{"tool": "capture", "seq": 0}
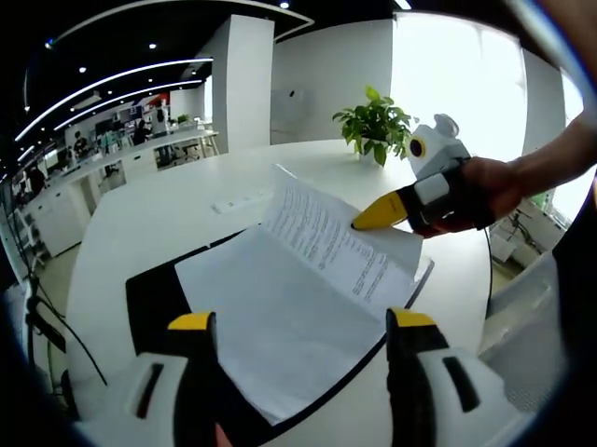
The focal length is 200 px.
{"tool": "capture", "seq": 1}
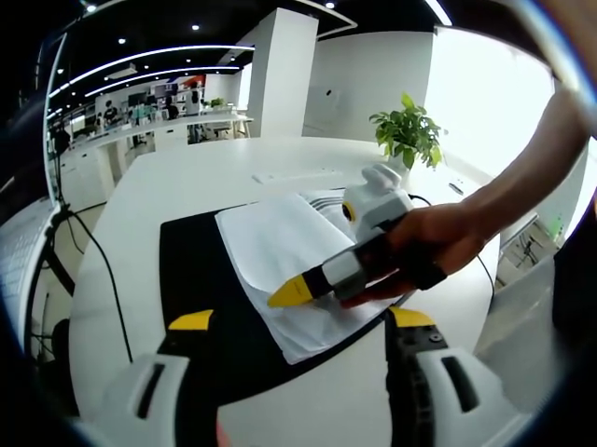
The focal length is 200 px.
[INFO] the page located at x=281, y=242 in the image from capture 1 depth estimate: 30.7 cm
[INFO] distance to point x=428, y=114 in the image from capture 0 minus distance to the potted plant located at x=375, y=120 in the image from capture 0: 96.9 cm
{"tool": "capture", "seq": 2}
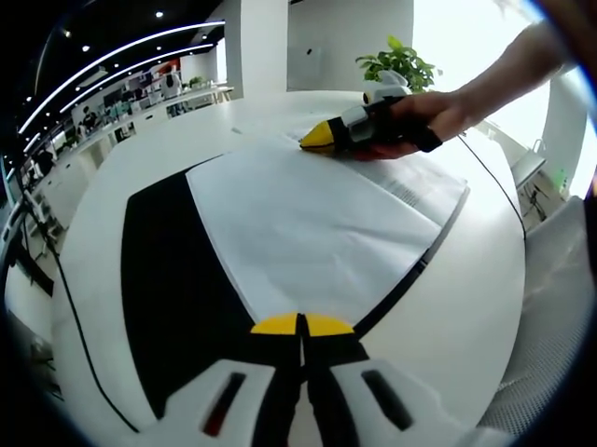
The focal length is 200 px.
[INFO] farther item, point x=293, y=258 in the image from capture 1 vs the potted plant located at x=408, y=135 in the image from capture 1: The potted plant located at x=408, y=135 in the image from capture 1
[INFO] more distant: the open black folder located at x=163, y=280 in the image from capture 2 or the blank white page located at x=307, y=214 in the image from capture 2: The blank white page
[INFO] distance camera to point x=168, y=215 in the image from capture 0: 42.3 cm
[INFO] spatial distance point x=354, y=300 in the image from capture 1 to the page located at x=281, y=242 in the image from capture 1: 15.0 cm
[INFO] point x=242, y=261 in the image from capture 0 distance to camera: 30.8 cm
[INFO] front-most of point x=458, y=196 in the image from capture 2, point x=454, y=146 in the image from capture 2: Point x=458, y=196 in the image from capture 2
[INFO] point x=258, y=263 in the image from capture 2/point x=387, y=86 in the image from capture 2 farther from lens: Point x=387, y=86 in the image from capture 2
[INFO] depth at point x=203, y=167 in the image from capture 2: 26.9 cm
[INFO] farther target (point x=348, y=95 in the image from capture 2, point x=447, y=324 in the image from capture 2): Point x=348, y=95 in the image from capture 2
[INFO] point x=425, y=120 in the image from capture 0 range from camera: 178.0 cm
